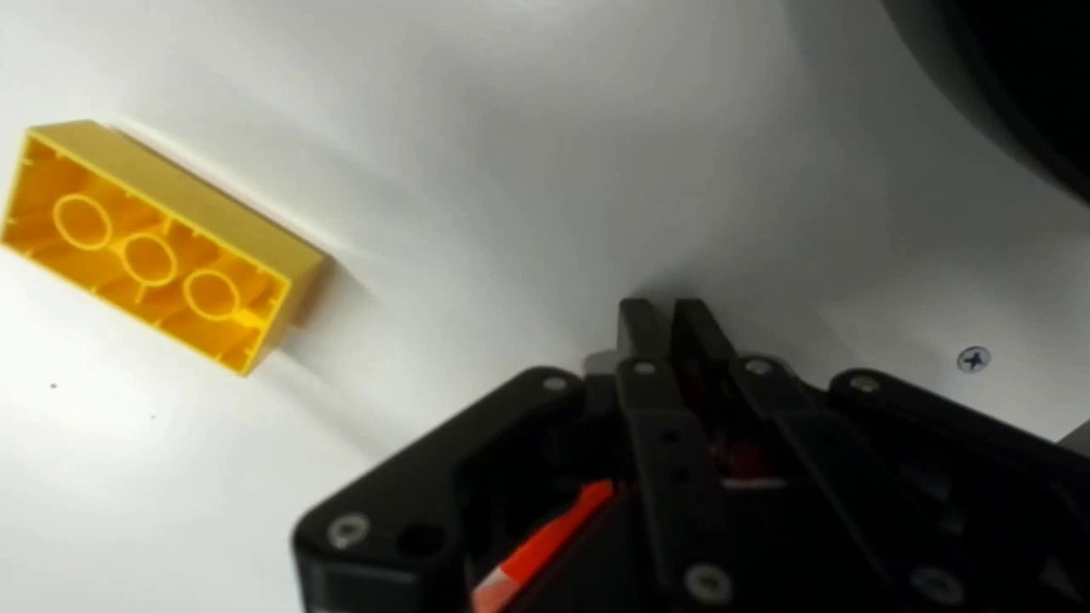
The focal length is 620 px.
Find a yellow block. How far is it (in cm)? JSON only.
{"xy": [115, 220], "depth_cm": 14.4}
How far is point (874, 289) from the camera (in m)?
0.16
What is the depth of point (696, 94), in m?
0.15
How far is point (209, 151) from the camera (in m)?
0.16
